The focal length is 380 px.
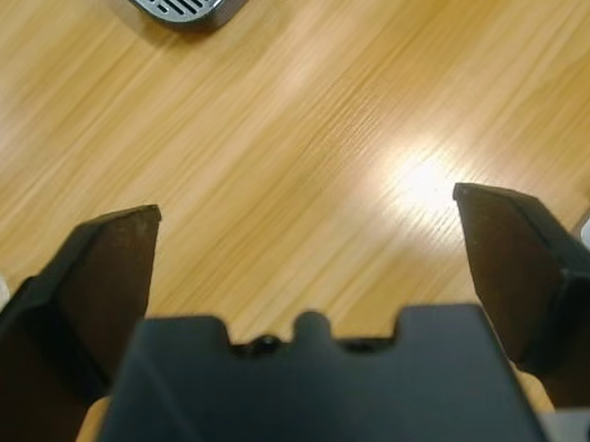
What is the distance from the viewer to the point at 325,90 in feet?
0.91

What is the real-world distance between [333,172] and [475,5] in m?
0.16

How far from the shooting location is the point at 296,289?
264mm

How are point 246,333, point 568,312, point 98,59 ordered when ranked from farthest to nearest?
point 98,59, point 246,333, point 568,312

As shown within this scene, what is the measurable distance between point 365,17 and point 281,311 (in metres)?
0.22

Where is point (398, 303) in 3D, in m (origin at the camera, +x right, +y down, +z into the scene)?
(0.072, 0.057, 0.261)

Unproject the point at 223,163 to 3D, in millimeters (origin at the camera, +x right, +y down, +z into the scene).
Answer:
(-50, -41, 274)

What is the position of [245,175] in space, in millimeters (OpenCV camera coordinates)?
(-35, -32, 273)

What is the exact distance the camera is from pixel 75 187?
0.27 meters

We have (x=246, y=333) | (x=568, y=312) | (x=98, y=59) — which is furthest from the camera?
(x=98, y=59)

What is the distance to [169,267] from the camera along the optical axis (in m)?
0.27

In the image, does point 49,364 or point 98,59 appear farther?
point 98,59

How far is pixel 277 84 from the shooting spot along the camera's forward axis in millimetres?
278

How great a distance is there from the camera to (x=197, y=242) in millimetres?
269

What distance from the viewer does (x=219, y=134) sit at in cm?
27.6

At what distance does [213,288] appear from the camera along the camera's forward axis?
266 mm

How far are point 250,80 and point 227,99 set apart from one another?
0.86 inches

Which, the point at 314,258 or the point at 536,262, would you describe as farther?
the point at 314,258

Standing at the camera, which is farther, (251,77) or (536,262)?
(251,77)

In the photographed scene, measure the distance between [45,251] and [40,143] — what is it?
7.7 cm

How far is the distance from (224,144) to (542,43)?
24.3cm

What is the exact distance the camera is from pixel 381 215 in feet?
0.88

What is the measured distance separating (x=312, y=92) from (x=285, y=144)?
43 millimetres
